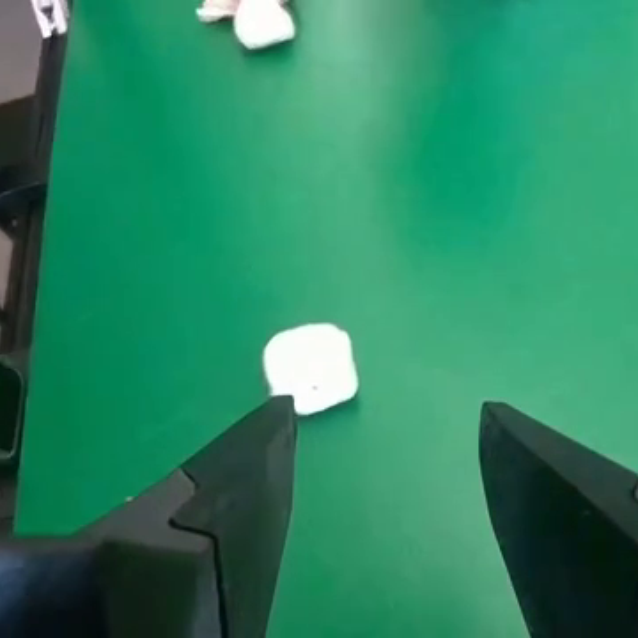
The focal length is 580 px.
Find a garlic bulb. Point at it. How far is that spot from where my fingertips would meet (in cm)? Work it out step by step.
Where the fingertips would meet: at (393, 417), depth ≈ 10.9 cm
Garlic bulb: at (309, 369), depth ≈ 21.3 cm
Forward = object depth - fingertip depth = 21.3 - 10.9 = 10.4 cm
Right of the fingertips ≈ -2.1 cm
Down from the fingertips ≈ 0.0 cm
Distance = √(forward² + right² + down²) = √(10.4² + (-2.1)² + 0.0²) = 10.6 cm
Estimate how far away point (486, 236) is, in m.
0.26
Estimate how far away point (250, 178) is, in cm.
30.1
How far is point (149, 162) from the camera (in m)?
0.32
